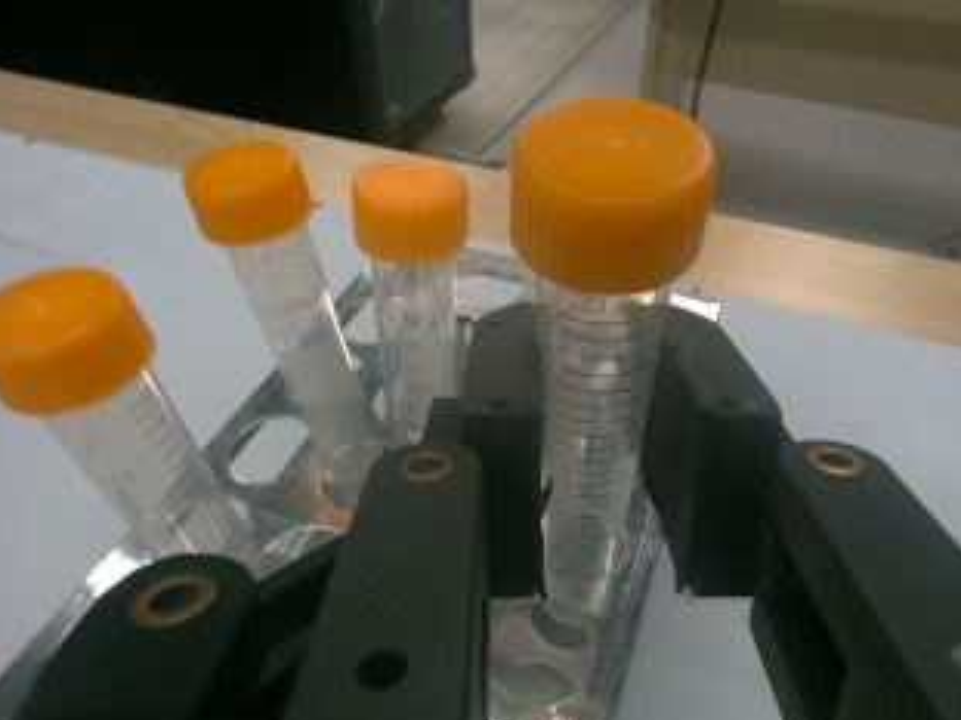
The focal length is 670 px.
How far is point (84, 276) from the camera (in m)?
0.097
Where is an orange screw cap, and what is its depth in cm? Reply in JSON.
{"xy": [245, 183], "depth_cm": 11.7}
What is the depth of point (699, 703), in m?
0.185
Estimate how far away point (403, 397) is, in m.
0.146
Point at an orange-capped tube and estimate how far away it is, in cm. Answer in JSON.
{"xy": [613, 162], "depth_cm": 5.8}
